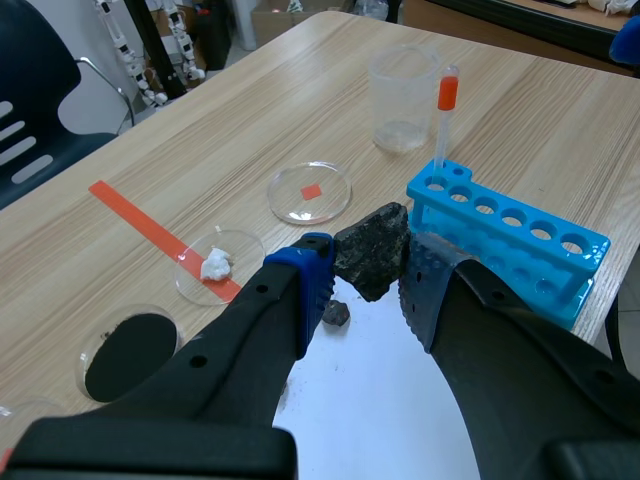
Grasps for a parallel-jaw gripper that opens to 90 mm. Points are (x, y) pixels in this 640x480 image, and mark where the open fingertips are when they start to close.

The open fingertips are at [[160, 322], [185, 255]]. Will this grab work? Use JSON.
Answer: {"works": false, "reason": "misses"}

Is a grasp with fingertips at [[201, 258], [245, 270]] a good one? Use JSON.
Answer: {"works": true}

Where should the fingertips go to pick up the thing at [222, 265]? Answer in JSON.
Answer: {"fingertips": [[191, 284], [242, 257]]}

